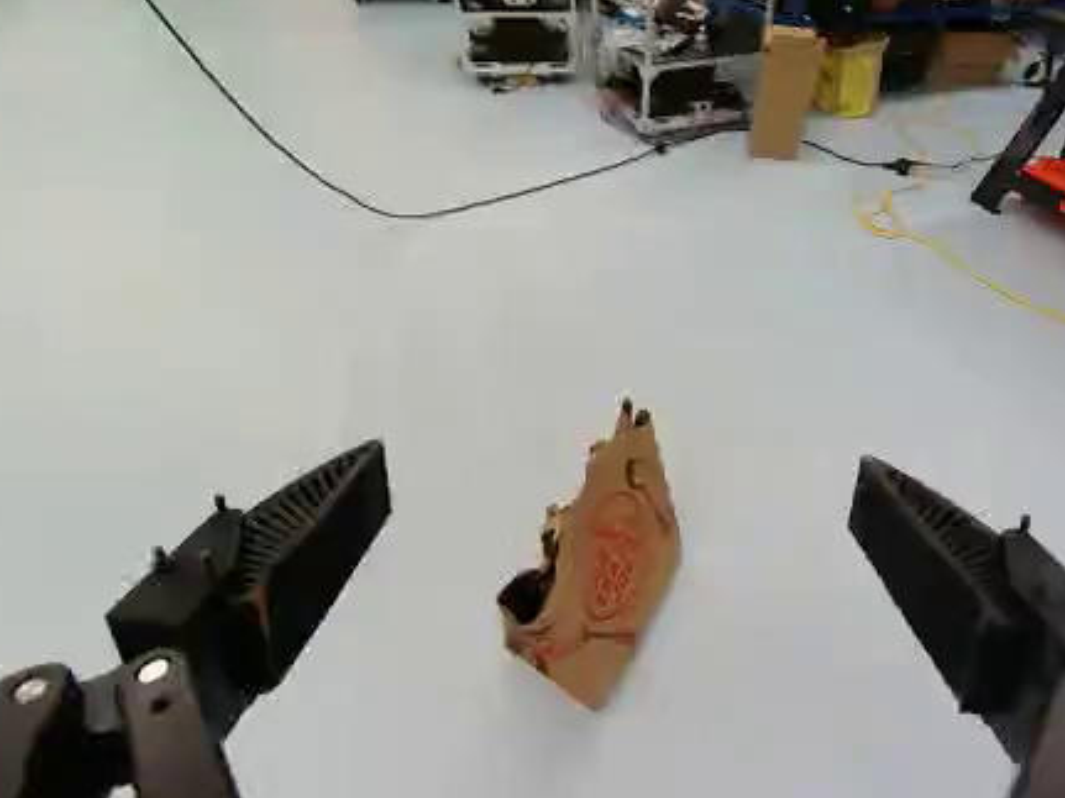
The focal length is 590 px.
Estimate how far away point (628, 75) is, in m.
2.536
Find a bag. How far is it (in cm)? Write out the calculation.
Location: (601, 562)
Edge pixels: (541, 673), (661, 460)
Size in pixels = sqrt((661 - 541)^2 + (673 - 460)^2) = 244 px
Real size: about 33.1 cm
Distance from the camera = focal length * real size / size in pixels = 590 * 33.1 / 244 = 80.0 cm
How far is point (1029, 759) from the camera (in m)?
0.092
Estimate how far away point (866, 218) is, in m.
1.962
